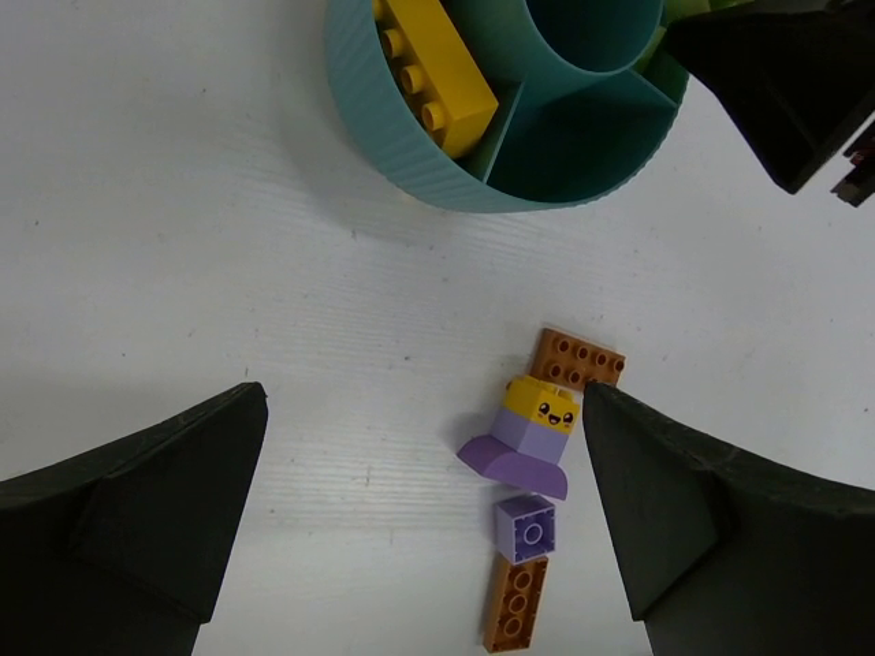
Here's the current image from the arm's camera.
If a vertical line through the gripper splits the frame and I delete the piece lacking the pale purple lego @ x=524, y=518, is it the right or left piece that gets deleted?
left
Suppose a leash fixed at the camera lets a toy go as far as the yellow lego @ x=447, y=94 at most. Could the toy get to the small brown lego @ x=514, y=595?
no
